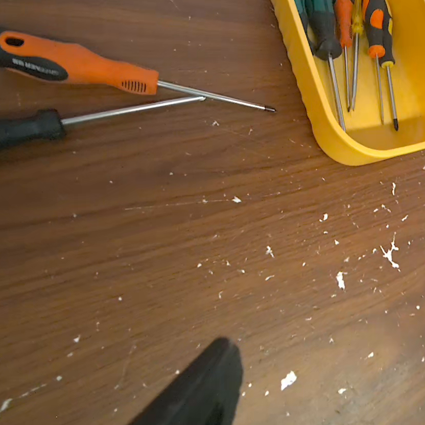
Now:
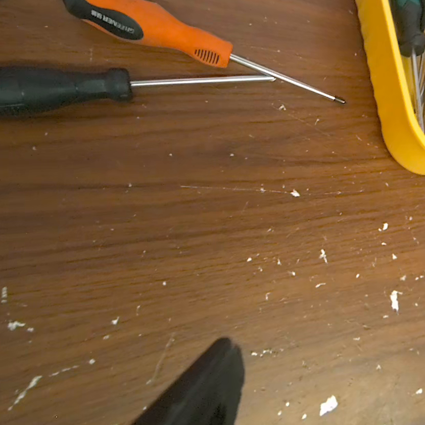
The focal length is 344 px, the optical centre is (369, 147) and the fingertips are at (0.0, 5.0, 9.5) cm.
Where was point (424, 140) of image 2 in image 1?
[344, 136]
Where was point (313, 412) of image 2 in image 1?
[275, 388]
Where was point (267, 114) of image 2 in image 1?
[201, 131]
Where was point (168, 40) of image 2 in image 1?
[94, 77]
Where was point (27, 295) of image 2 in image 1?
out of view
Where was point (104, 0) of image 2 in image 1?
[24, 48]
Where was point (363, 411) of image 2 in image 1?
[321, 380]
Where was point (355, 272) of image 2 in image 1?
[301, 261]
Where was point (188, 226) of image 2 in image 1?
[136, 244]
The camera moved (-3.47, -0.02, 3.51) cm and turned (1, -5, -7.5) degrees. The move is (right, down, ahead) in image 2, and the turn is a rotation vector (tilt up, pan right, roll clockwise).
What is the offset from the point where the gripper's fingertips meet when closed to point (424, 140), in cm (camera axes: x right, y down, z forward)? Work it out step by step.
In image 1: (344, 136)
Lens distortion: small
With the camera's turn undone = (344, 136) rotated by (-1, 5, 7.5) degrees = (375, 141)
Shift in x = 375 - 424 = -49 px
Pixels from centre = 375 - 369 = 6 px
Depth = (focal length × move right - pixels from centre × move ahead) / shift = (344 × (-3.47) - 6 × 3.51) / (-49) = (-1193.68 - 21.06) / (-49) = -1214.74 / (-49) = 24.8 cm
Right of the camera = (x - centre x) × depth / focal length = (424 - 369) × 24.8 / 344 = 4.0 cm
Down from the camera = (y - centre y) × depth / focal length = (140 - 147) × 24.8 / 344 = -0.5 cm
Offset = (right, down, depth) - fingertips = (4.0, -0.5, 24.8) - (0.0, 5.0, 9.5) = (4.0, -5.5, 15.3) cm
Between the fingers? no
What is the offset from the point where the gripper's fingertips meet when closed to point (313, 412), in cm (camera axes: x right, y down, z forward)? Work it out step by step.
In image 1: (275, 388)
Lens distortion: small
With the camera's turn undone = (275, 388) rotated by (-1, 5, 7.5) degrees = (275, 379)
Shift in x = 275 - 313 = -38 px
Pixels from centre = 275 - 369 = -94 px
Depth = (focal length × move right - pixels from centre × move ahead) / shift = (344 × (-3.47) - (-94) × 3.51) / (-38) = (-1193.68 - (-329.94)) / (-38) = -863.74 / (-38) = 22.7 cm
Right of the camera ≈ -3.6 cm
Down from the camera ≈ 16.3 cm
Offset = (right, down, depth) - fingertips = (-3.6, 16.3, 22.7) - (0.0, 5.0, 9.5) = (-3.6, 11.3, 13.2) cm
Between the fingers? no
